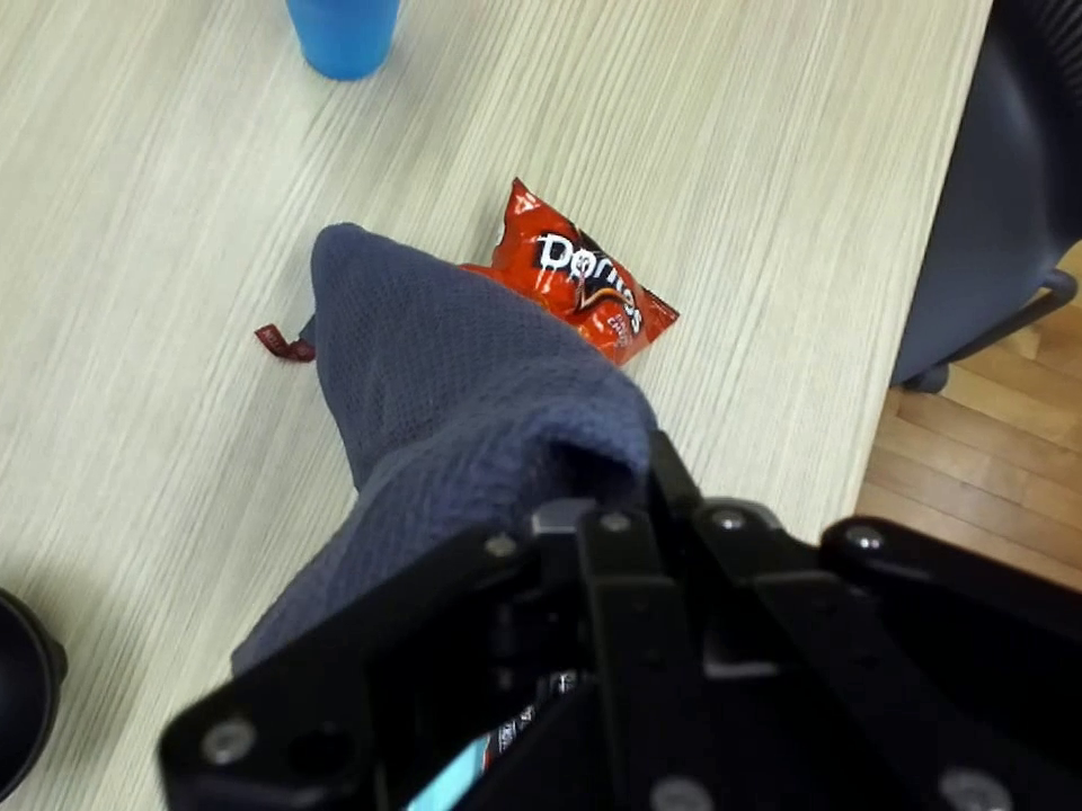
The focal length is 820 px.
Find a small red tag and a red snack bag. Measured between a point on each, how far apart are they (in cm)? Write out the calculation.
Small red tag: at (285, 350), depth ≈ 50.0 cm
Red snack bag: at (556, 268), depth ≈ 46.9 cm
Offset across the image ≈ 16.8 cm
Depth offset = 50.0 - 46.9 = 3.1 cm
Straight-line distance = sqrt(offset across the image^2 + depth offset^2) = sqrt(16.8^2 + 3.1^2) = 17.1 cm
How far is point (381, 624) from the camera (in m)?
0.102
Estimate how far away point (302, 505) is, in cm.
48.9
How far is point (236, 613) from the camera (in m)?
0.476
